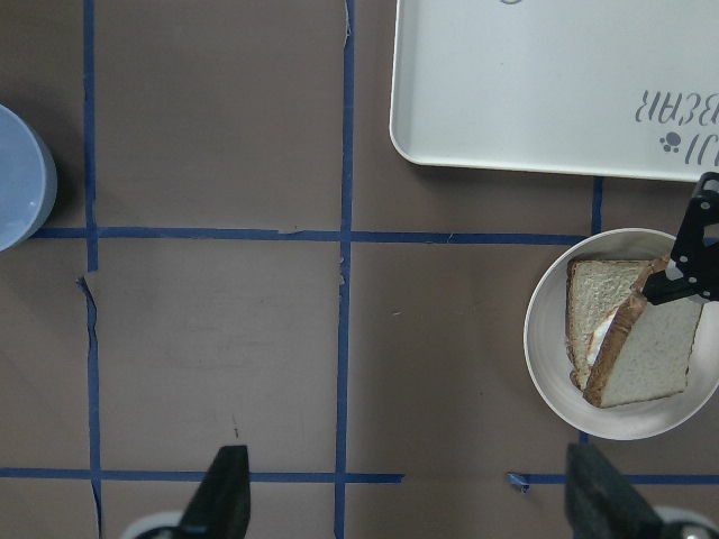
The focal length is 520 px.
Operator: Depth reading at the spot at (156, 193)? (in cm) Digits only.
Robot: 48.9
Operator: How much distance separates the camera from the spot at (325, 264)? (in cm) Digits only.
Robot: 49.7
Operator: What distance is the spot at (62, 230) from the camera at? (in cm) Digits only.
Robot: 49.0
